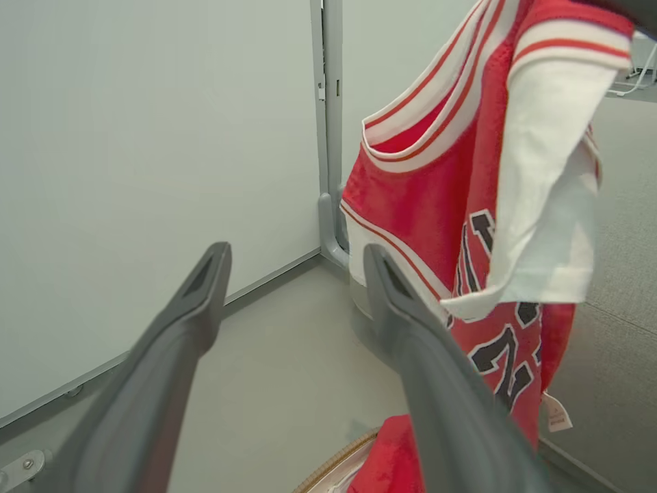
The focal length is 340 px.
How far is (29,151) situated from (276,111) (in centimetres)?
44.4

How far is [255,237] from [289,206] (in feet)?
0.375

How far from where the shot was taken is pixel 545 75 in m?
0.142

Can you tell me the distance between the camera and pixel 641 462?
0.391m

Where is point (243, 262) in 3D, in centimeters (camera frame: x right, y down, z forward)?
(-20.4, 3.9, 79.5)

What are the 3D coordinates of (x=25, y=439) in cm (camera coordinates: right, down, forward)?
(-59.4, 38.1, 54.8)

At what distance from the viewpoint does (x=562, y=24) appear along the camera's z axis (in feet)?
0.469

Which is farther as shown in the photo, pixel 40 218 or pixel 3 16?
pixel 40 218

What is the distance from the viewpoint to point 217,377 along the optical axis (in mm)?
693

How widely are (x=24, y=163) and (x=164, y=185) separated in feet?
0.705

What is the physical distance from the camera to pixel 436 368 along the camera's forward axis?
78 mm

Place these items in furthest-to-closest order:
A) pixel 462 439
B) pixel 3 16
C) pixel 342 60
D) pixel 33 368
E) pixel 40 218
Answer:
pixel 342 60, pixel 33 368, pixel 40 218, pixel 3 16, pixel 462 439

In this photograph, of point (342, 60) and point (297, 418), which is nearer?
point (297, 418)

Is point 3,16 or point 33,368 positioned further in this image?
point 33,368

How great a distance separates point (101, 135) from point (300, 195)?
0.451 m

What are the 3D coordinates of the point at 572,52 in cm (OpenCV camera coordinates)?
(9.6, -7.7, 14.0)

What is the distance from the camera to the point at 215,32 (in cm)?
54.7

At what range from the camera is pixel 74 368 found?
60.1 cm

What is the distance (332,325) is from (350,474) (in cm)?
39.0

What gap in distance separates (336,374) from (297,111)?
1.886ft

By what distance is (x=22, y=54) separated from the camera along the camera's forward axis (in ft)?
1.257

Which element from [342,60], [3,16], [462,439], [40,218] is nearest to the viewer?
[462,439]

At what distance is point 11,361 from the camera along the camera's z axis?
1.687 feet
